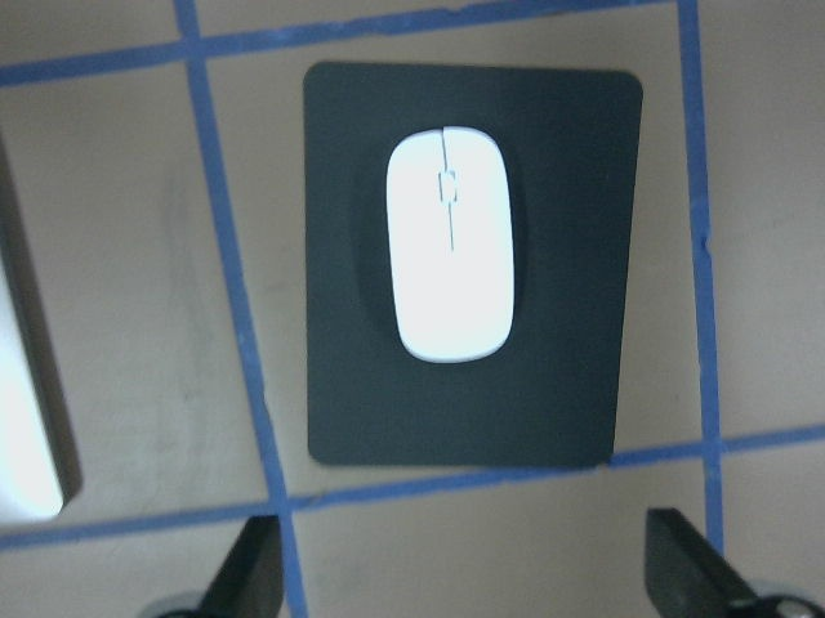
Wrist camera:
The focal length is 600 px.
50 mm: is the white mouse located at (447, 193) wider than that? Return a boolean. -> true
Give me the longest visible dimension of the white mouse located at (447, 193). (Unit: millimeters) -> I'd say 117 mm.
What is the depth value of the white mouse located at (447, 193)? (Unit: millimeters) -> The white mouse located at (447, 193) sits about 295 mm away.
